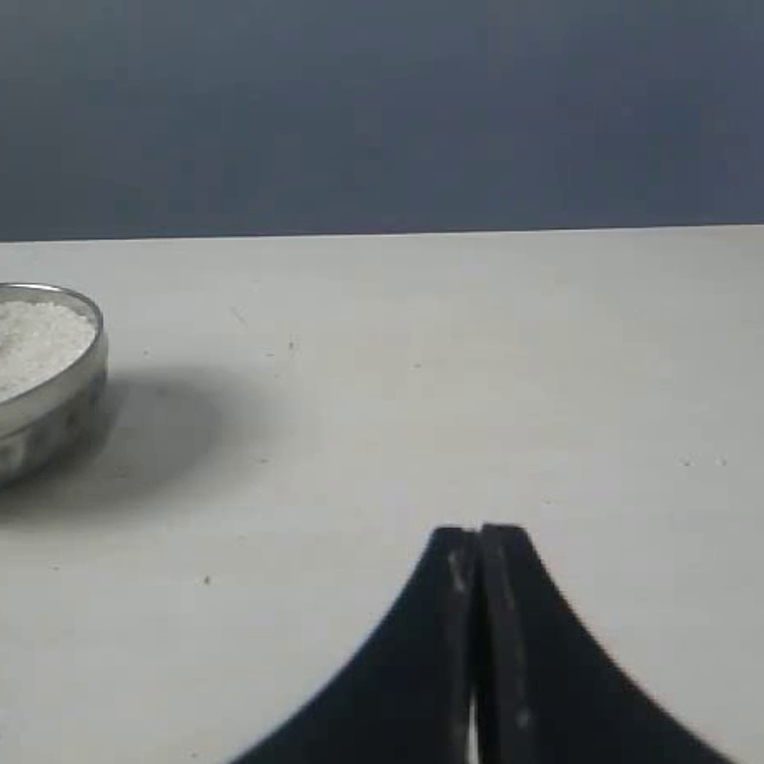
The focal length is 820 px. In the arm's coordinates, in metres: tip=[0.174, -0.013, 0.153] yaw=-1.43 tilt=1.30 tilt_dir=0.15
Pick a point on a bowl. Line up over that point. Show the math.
Bowl: pixel (20, 436)
Where the gripper would land: below the picture
Gap right in the picture ≈ -0.207 m
Gap up in the picture ≈ 0.205 m
Picture right, in the arm's axes = (cos(yaw), sin(yaw)) = (cos(-1.43), sin(-1.43)) = (0.140, -0.990)
Picture up, in the arm's axes = (-sin(yaw), cos(yaw)) = (0.990, 0.140)
Move = gap right × picture right + gap up × picture up = -0.207 × (0.140, -0.990) + 0.205 × (0.990, 0.140) = (0.174, 0.234) m
Target = tip + move = (0.174, -0.013) + (0.174, 0.234) = (0.348, 0.221) m
Length of the move = √(0.174² + 0.234²) = 0.292 m
Lined up already (within 0.02 m)? 0.292 ≥ 0.02, so no
